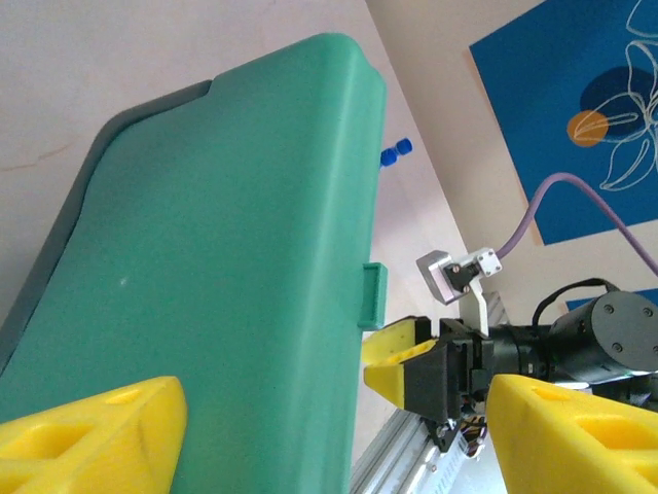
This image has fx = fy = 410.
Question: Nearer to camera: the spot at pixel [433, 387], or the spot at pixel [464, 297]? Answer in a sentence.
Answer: Weighing the spot at pixel [433, 387] against the spot at pixel [464, 297] for camera distance, the nearer is the spot at pixel [433, 387].

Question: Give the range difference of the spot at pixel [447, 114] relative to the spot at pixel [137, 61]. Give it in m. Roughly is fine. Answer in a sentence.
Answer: The distance from the camera to the spot at pixel [447, 114] exceeds that to the spot at pixel [137, 61] by 0.43 metres.

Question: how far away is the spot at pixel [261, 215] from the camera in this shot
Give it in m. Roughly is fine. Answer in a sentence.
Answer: The spot at pixel [261, 215] sits 0.12 metres from the camera.

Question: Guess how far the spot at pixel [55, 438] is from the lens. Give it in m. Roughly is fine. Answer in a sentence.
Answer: Relative to the camera, the spot at pixel [55, 438] sits at a depth of 0.07 metres.

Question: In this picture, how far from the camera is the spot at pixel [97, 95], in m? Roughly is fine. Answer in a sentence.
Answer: The spot at pixel [97, 95] sits 0.36 metres from the camera.

